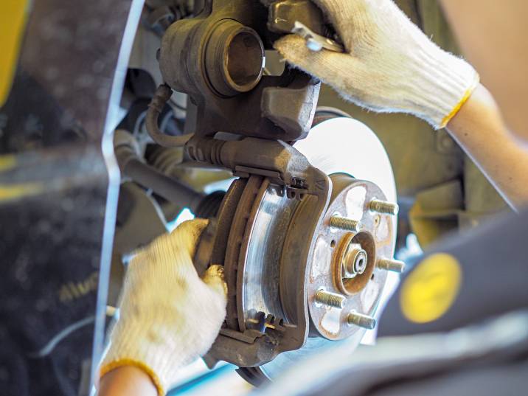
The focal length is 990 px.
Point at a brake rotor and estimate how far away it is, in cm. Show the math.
Location: (272, 228)
Endpoints: (256, 381), (365, 127)
Size in the image = sqrt((365 - 256)^2 + (381 - 127)^2) = 276 px
Actual size: about 27.0 cm
Distance from the camera = focal length * actual size / size in the image = 990 * 27.0 / 276 = 96.8 cm
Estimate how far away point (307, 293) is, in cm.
91.2
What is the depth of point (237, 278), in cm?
89.8
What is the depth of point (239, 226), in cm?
90.8
